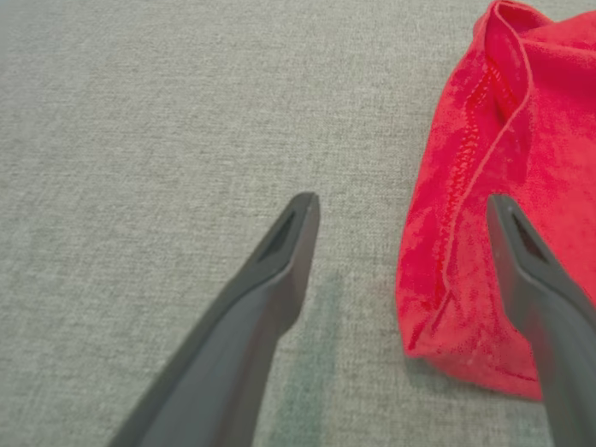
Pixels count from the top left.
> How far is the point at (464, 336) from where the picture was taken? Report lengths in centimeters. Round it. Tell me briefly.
The distance between the lens and the point at (464, 336) is 9cm.
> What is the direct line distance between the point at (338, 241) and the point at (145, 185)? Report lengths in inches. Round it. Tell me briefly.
The direct distance between the point at (338, 241) and the point at (145, 185) works out to 3in.
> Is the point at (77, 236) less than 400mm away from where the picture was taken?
Yes.
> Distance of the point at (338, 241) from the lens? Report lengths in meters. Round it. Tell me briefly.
The range from the camera to the point at (338, 241) is 0.14m.
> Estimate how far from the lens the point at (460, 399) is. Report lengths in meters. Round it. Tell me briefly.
Along the camera's viewing axis, the point at (460, 399) is 0.11m out.
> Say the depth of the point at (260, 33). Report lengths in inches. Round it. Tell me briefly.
The range from the camera to the point at (260, 33) is 9in.
